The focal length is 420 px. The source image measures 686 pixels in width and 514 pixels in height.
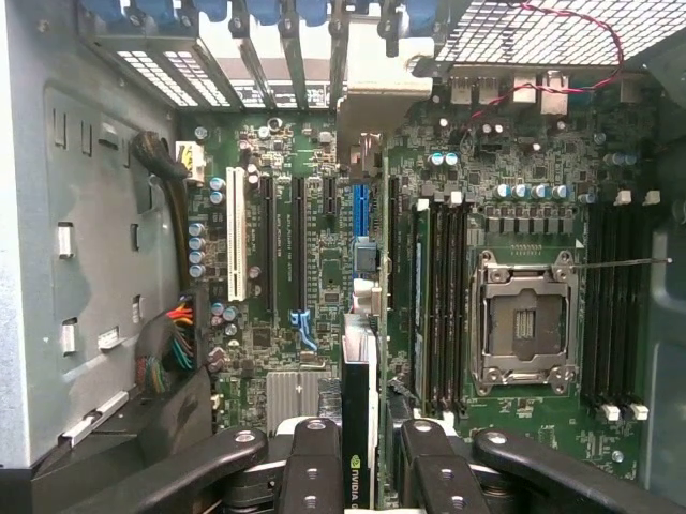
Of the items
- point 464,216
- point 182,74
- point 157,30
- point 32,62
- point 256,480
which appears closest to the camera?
point 256,480

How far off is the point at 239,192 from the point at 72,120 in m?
0.11

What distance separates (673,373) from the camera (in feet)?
0.92

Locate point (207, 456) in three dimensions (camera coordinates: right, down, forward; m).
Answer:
(-0.029, 0.042, 0.089)

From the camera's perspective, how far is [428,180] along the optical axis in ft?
0.94

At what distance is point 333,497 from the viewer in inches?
2.96

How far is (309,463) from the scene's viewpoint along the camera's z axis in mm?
88

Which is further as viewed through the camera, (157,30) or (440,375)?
(440,375)

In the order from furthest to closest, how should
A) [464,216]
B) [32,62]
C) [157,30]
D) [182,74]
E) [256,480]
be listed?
[464,216]
[182,74]
[157,30]
[32,62]
[256,480]

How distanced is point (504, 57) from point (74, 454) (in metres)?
0.28

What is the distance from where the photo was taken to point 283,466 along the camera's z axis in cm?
9.6

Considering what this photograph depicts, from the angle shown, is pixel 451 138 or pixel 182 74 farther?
pixel 451 138

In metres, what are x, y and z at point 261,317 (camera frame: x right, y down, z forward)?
(-0.055, 0.038, 0.287)

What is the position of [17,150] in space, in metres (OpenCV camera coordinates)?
(-0.107, -0.037, 0.138)

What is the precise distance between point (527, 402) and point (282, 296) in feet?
0.62

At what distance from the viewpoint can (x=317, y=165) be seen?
11.11 inches

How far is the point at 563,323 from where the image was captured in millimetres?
294

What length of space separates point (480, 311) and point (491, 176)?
92 millimetres

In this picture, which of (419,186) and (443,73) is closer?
(443,73)

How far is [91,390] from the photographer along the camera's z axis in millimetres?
181

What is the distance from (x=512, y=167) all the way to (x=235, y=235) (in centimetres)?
19.2

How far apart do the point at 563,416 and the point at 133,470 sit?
27.8 centimetres

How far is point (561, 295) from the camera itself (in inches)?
11.40
